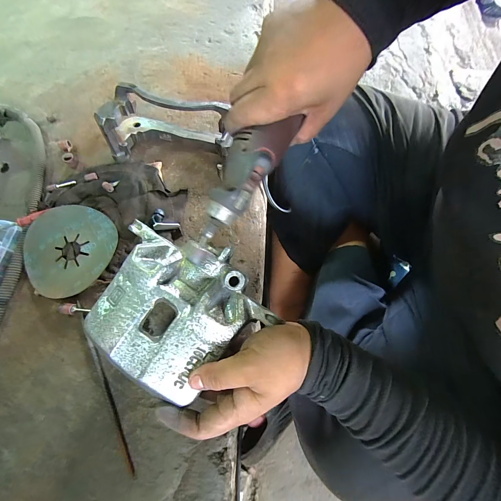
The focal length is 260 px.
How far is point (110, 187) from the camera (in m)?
0.33
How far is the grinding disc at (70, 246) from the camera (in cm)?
30.2
